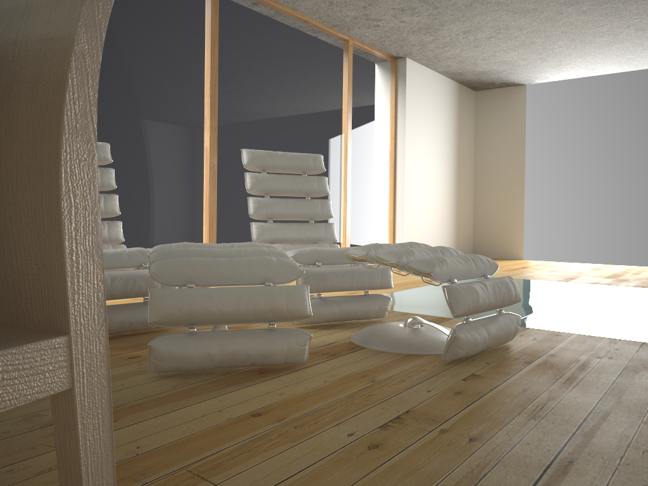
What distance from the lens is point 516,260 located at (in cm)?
778

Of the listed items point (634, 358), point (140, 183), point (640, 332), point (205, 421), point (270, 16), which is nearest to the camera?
point (205, 421)

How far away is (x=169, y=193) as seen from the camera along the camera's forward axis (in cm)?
410

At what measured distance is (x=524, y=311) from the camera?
11.1 feet

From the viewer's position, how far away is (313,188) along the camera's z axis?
3.54 meters

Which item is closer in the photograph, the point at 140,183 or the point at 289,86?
the point at 140,183

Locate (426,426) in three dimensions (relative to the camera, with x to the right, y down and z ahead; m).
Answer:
(0.27, 0.53, 1.48)

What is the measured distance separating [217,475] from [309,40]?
4.77 m

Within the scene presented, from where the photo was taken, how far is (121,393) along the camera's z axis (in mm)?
1726

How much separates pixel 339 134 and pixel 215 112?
171cm

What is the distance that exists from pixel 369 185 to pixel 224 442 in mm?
5063

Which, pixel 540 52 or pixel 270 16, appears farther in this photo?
pixel 540 52

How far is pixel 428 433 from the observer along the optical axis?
1435 millimetres

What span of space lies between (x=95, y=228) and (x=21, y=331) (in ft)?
0.38

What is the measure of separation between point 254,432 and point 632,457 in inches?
35.5

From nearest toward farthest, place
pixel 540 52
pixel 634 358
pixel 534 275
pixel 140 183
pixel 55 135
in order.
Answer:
pixel 55 135
pixel 634 358
pixel 140 183
pixel 534 275
pixel 540 52

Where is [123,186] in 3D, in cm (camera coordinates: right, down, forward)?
(-135, -27, 379)

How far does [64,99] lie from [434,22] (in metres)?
5.40

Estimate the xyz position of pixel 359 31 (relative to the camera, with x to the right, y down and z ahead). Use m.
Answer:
(0.36, -1.98, 5.71)

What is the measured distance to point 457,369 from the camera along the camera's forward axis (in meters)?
2.05

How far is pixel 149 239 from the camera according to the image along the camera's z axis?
3960 mm

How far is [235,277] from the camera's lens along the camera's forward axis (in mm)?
2052
